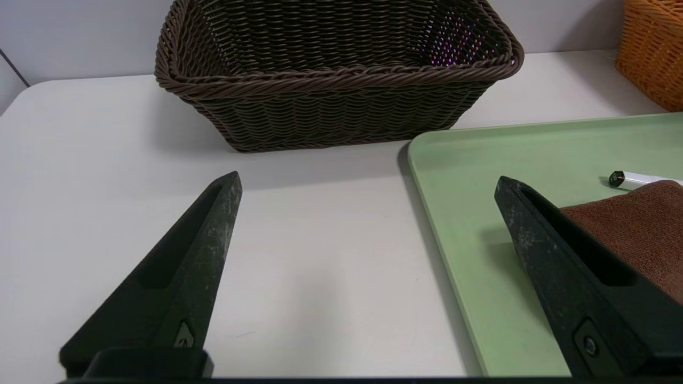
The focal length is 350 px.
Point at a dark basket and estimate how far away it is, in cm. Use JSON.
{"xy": [385, 70], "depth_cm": 26.1}
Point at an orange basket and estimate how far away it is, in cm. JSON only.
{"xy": [651, 49], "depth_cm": 39.4}
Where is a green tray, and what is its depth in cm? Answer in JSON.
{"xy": [563, 155], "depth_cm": 34.4}
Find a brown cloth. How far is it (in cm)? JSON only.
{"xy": [632, 220], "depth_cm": 22.0}
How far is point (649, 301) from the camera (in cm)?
6.9
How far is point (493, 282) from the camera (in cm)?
25.6
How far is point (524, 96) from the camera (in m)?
0.414
